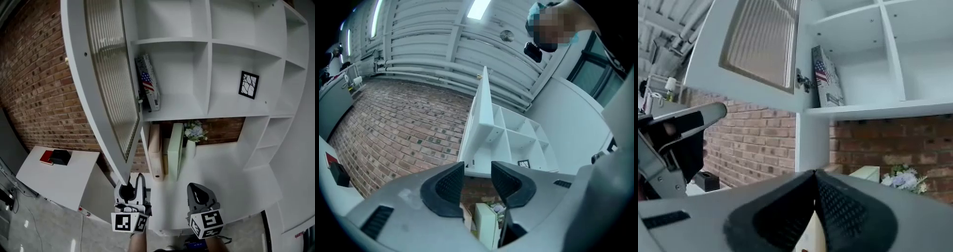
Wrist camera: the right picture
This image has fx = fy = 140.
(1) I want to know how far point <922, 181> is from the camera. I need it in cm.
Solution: ~34.2 cm
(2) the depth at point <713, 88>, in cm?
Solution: ~21.6 cm
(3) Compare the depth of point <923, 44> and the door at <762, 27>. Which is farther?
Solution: point <923, 44>
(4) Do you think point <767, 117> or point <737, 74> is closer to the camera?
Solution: point <737, 74>
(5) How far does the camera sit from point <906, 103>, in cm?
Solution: ~24.9 cm
